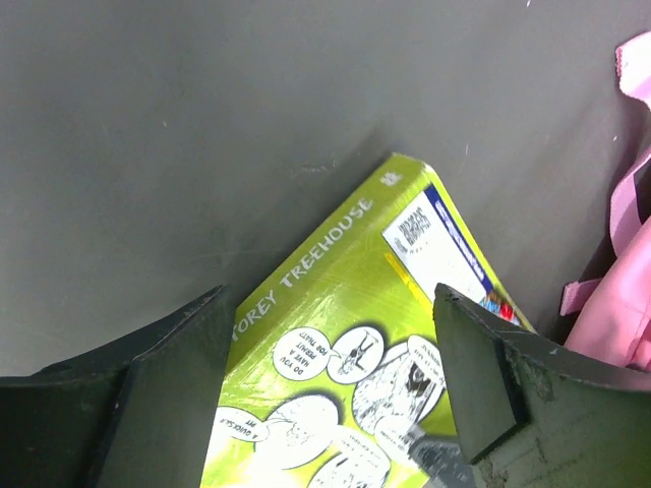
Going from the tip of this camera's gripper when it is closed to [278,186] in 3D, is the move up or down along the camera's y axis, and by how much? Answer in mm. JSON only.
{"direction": "up", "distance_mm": 41}

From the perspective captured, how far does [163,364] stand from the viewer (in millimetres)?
87

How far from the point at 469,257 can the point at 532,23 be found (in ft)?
0.363

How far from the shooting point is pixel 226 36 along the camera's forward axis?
127 millimetres

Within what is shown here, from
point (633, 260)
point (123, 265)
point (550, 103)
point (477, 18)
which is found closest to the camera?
point (123, 265)

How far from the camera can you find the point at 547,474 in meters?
0.072

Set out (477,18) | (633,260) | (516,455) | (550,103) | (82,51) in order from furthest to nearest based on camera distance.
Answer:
(633,260) > (550,103) > (477,18) > (82,51) > (516,455)

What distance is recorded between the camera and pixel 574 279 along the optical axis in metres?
0.250

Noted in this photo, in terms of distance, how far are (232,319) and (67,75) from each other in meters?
0.091

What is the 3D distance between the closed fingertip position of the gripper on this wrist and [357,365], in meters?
0.032

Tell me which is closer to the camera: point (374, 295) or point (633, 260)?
point (374, 295)

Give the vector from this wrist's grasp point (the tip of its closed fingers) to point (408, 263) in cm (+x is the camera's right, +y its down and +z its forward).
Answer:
(2.9, -1.2, 0.4)

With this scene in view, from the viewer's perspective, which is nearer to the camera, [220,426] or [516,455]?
[516,455]

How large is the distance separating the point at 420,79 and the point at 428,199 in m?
0.053

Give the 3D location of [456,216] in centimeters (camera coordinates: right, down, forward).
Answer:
(4.9, -1.1, 15.6)

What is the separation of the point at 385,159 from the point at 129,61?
0.322ft

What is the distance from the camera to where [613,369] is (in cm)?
7.4

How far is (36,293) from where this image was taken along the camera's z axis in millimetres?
126

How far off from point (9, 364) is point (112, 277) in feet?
0.137

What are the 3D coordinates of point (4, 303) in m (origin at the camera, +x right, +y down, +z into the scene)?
(-0.102, 0.018, 0.122)

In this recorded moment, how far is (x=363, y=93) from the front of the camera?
15.3 cm

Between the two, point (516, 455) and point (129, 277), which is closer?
point (516, 455)

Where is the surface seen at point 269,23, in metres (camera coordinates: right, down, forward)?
(-0.021, -0.074, 0.131)

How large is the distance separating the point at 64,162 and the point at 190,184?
3.7 cm

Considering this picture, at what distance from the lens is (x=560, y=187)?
21.8cm

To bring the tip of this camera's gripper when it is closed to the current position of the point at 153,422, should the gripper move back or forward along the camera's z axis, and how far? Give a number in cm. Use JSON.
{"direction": "back", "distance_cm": 6.6}

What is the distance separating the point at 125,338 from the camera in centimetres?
9.5
